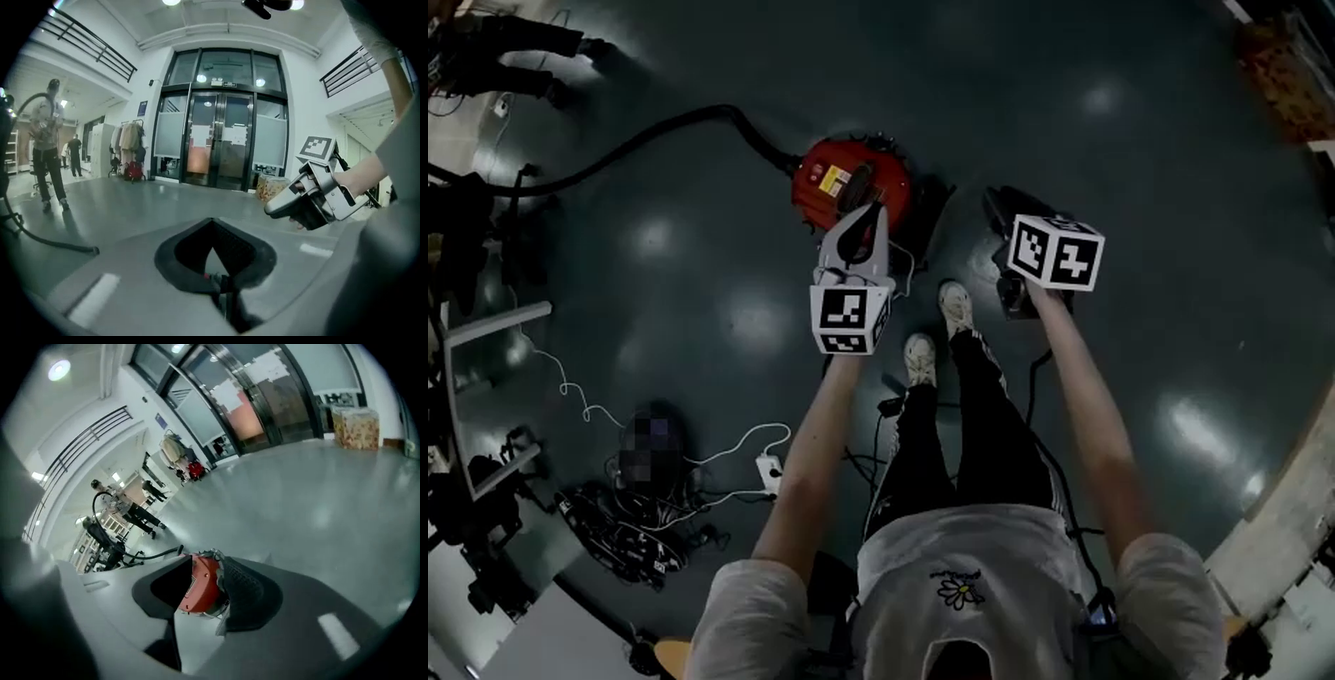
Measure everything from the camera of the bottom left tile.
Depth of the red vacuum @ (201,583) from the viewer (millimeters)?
Close to 250mm.

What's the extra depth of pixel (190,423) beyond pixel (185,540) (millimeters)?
That's about 811mm.

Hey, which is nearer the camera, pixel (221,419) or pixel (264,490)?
That would be pixel (264,490).

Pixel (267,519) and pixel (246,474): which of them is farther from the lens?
pixel (246,474)

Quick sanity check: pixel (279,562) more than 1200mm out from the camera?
No.

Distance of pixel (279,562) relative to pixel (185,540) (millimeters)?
Best guess: 996mm.

